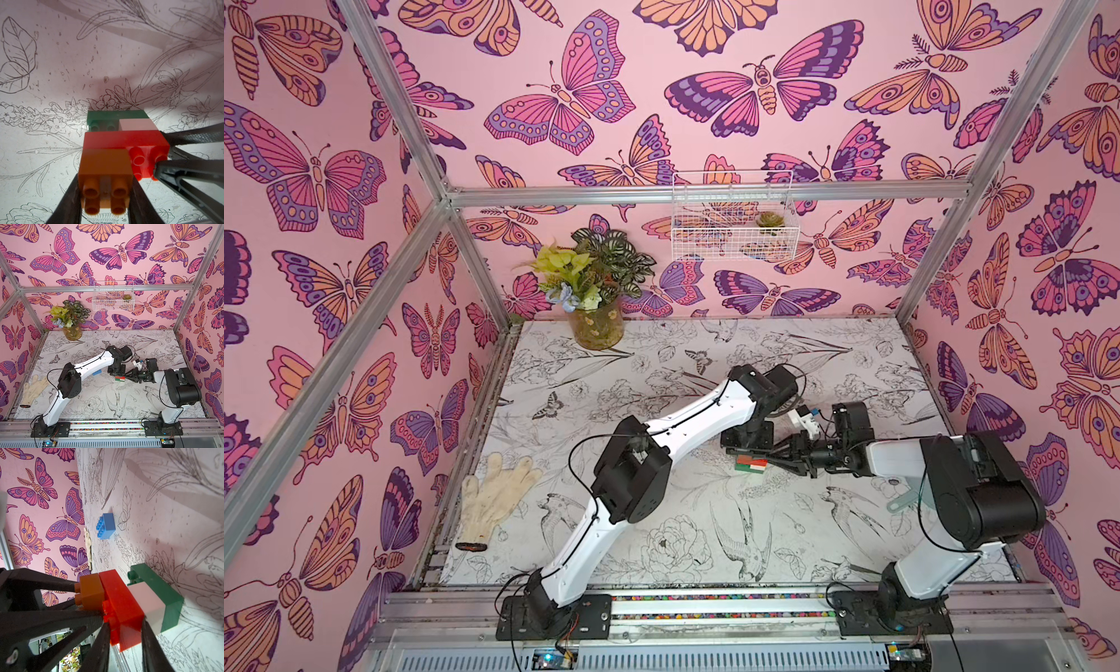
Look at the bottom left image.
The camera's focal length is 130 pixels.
Lengthwise, the orange brick located at (92,592) comes in at around 0.033 meters.
The width of the orange brick located at (92,592) is 0.021 meters.
The picture puts the red brick located at (120,601) at a depth of 0.100 meters.
